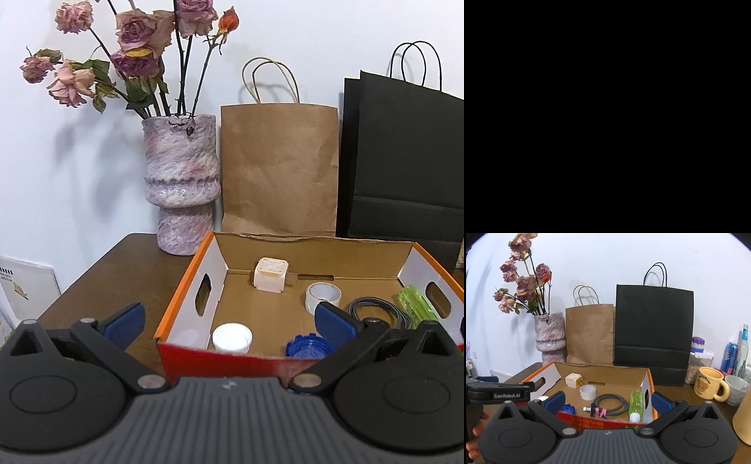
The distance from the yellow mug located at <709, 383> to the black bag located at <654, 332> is 237 mm.
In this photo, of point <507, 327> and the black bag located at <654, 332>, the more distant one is point <507, 327>.
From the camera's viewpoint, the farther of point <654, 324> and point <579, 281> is point <579, 281>.
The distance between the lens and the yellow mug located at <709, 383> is 310 mm.
